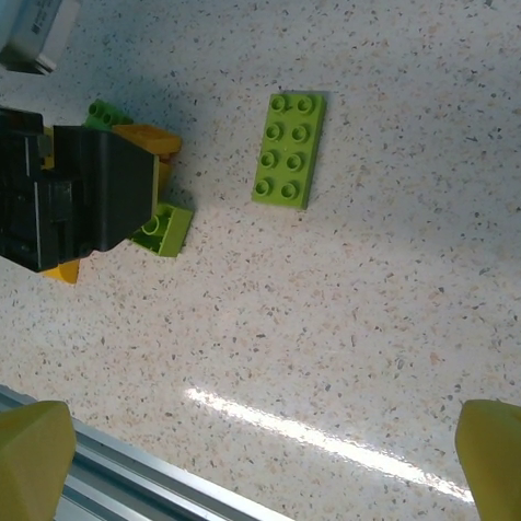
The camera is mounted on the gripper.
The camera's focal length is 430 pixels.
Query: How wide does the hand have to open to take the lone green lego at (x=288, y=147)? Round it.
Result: 3 centimeters
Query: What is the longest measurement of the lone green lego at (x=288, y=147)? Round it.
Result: 6 centimeters
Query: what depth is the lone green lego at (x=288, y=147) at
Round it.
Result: 24 centimeters
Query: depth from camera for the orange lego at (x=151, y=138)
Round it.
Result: 26 centimeters
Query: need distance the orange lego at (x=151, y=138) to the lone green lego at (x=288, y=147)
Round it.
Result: 9 centimeters
